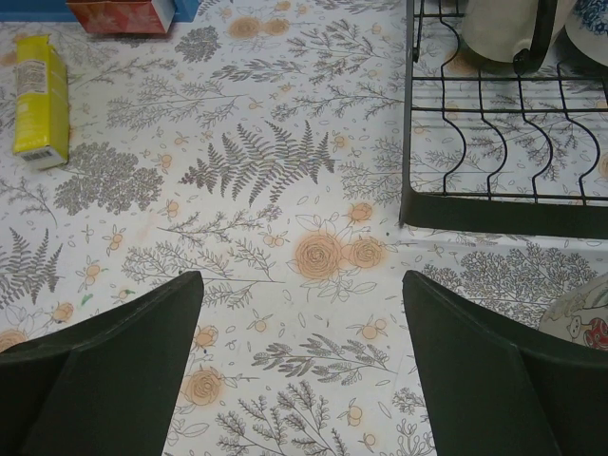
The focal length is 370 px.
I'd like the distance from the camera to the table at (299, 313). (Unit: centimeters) 30.9
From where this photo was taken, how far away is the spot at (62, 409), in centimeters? 6.5
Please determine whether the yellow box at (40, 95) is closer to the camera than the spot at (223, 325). No.
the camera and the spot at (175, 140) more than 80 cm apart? No.
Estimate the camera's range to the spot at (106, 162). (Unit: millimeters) 399
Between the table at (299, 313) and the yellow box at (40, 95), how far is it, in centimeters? 36.7
